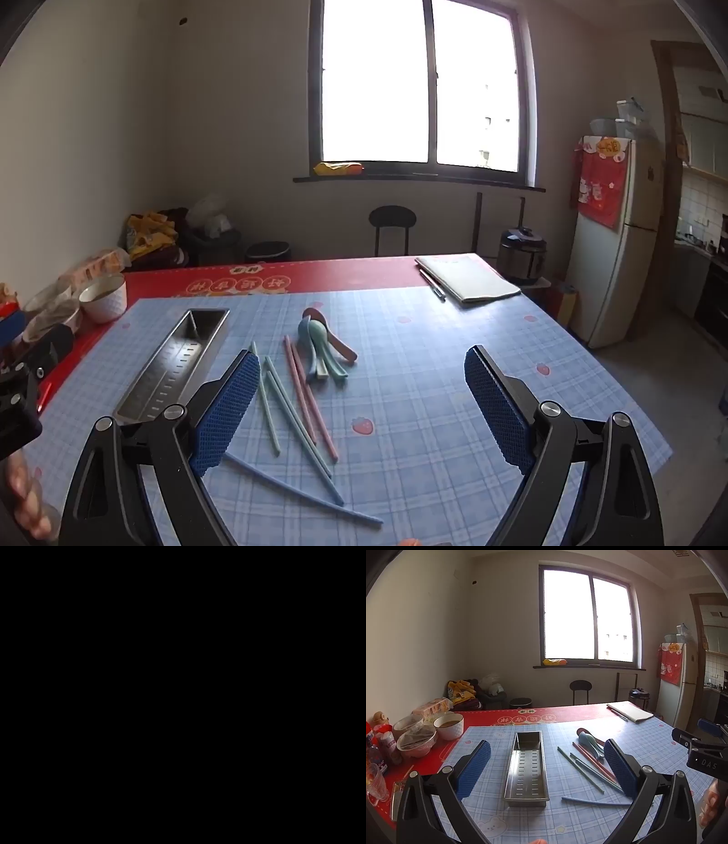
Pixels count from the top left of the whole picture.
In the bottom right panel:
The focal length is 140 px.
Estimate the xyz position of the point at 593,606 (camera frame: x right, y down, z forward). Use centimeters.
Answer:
(61.9, -123.0, 143.3)

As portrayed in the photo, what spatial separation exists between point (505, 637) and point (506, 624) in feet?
0.494

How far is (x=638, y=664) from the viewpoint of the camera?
1667mm

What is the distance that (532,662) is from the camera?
4.742ft

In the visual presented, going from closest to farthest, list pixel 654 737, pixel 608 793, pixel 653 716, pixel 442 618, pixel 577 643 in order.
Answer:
pixel 608 793 → pixel 654 737 → pixel 653 716 → pixel 442 618 → pixel 577 643

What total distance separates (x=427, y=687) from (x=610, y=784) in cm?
111.7

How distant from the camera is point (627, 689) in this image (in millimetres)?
1658

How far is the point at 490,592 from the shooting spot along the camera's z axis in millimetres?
1149

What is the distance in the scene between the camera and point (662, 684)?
4.897 feet

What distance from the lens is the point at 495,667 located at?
55.25 inches

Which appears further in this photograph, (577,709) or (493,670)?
(493,670)

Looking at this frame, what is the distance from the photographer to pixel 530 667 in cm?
145.3

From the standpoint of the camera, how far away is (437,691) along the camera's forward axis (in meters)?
0.836

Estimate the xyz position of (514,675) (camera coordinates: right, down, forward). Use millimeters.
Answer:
(-341, -270, 1451)

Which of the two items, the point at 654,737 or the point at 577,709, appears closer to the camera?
the point at 654,737

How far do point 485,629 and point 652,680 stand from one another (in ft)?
7.753

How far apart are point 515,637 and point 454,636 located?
0.655m
